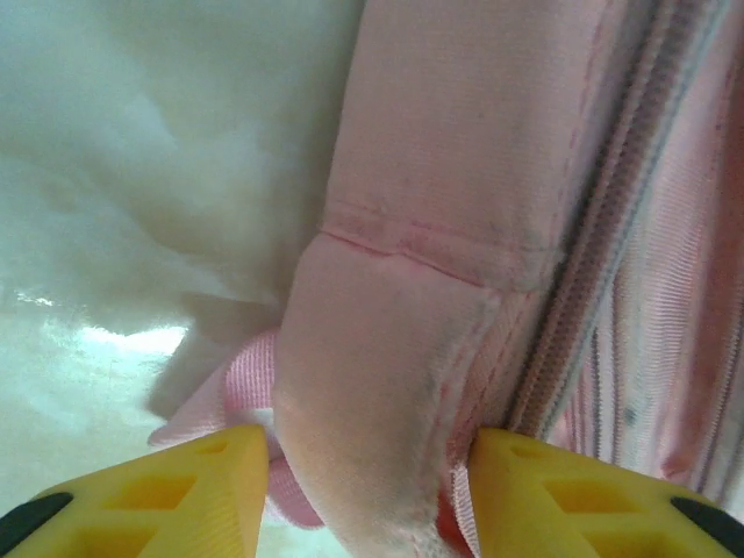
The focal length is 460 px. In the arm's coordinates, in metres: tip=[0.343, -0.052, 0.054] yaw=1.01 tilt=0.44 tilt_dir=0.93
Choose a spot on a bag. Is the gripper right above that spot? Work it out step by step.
Bag: pixel (465, 173)
Spot straight below the gripper: (368, 449)
Error right in the picture ≈ 0.020 m
Error up in the picture ≈ 0.054 m
Picture right, in the arm's axes = (cos(yaw), sin(yaw)) = (cos(1.01), sin(1.01)) = (0.532, 0.847)
Picture up, in the arm's axes = (-sin(yaw), cos(yaw)) = (-0.847, 0.532)
Move = error right × picture right + error up × picture up = 0.020 × (0.532, 0.847) + 0.054 × (-0.847, 0.532) = (-0.035, 0.046) m
Goal = tip + move = (0.343, -0.052) + (-0.035, 0.046) = (0.308, -0.006) m
Distance to move = √((-0.035)² + 0.046²) = 0.058 m
Lined up (within 0.02 m)? 0.058 ≥ 0.02, so no
